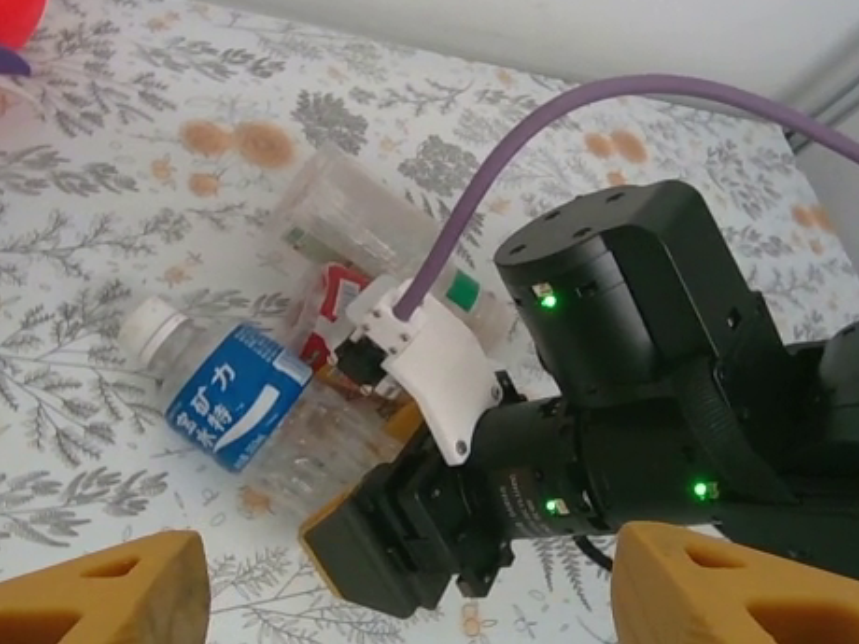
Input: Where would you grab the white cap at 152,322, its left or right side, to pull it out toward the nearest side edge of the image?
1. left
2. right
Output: 1
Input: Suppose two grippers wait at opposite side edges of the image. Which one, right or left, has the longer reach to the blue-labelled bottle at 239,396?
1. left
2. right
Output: 2
